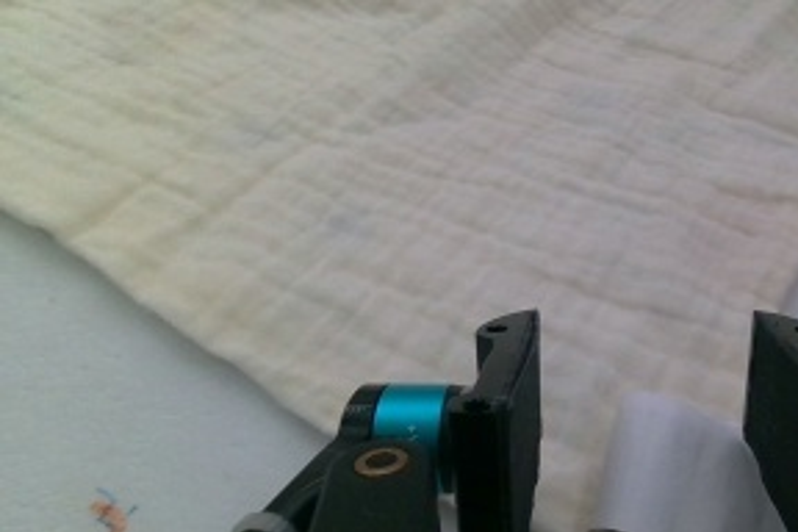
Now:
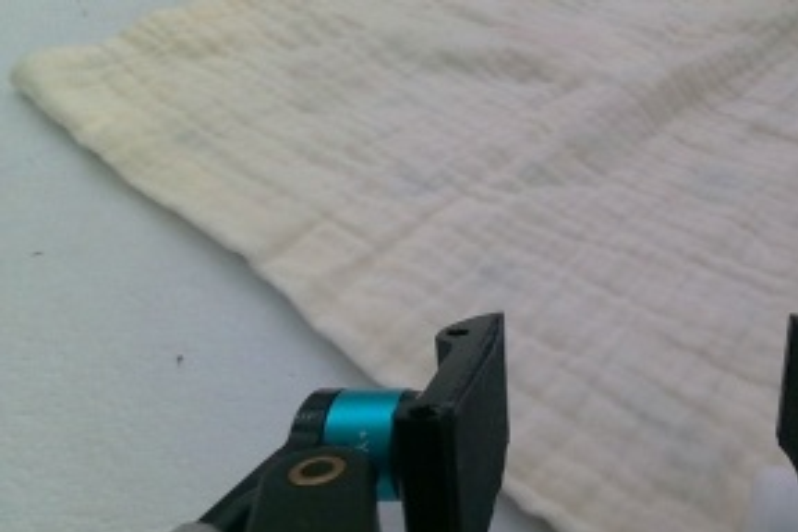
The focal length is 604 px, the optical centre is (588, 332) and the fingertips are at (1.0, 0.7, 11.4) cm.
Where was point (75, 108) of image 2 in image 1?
out of view
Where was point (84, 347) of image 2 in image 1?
out of view
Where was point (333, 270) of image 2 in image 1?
[158, 236]
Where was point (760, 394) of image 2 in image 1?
[634, 319]
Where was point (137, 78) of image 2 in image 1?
out of view
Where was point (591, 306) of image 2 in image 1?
[453, 246]
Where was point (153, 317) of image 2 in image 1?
out of view
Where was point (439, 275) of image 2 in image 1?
[281, 230]
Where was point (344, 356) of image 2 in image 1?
[173, 328]
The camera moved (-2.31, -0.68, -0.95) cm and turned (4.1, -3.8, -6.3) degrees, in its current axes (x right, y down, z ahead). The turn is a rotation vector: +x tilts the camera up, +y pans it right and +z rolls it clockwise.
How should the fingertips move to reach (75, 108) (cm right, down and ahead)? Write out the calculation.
Match in image 1: out of view, so can't triangulate
Depth by eye ≈ 20.0 cm
Right of the camera ≈ -17.2 cm
Down from the camera ≈ -7.5 cm
From the fingertips = (right, down, depth) - fingertips = (-17.2, -7.5, 20.0) - (1.0, 0.7, 11.4) = (-18.2, -8.2, 8.6) cm
Between the fingers? no
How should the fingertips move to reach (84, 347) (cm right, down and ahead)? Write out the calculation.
Match in image 1: out of view, so can't triangulate
Depth by eye ≈ 14.5 cm
Right of the camera = (x - centre x) * depth / focal length = (84 - 588) * 14.5 / 604 = -12.1 cm
Down from the camera = (y - centre y) * depth / focal length = (347 - 332) * 14.5 / 604 = 0.4 cm
From the fingertips = (right, down, depth) - fingertips = (-12.1, 0.4, 14.5) - (1.0, 0.7, 11.4) = (-13.1, -0.3, 3.1) cm
Between the fingers? no
